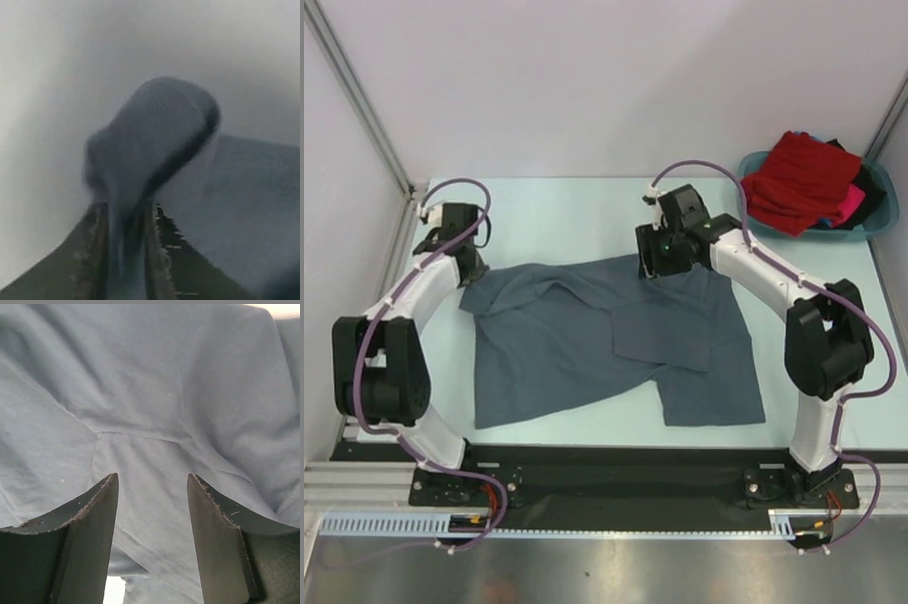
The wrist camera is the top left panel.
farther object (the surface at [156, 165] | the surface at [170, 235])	The surface at [156, 165].
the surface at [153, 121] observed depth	22.4 centimetres.
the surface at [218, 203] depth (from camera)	22.4 centimetres.
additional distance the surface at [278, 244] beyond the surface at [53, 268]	12.6 centimetres.
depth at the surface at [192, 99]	22.6 centimetres.
